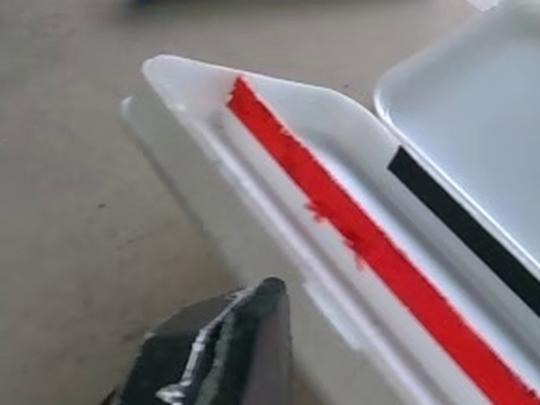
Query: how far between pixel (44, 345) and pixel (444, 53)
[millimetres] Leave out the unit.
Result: 161
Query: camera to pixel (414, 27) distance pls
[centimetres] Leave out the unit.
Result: 27.6
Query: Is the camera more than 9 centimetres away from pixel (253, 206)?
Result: Yes
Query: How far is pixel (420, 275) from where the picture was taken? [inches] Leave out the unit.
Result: 6.2
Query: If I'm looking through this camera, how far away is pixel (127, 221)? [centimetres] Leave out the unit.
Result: 24.7
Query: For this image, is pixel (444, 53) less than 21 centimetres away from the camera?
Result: No
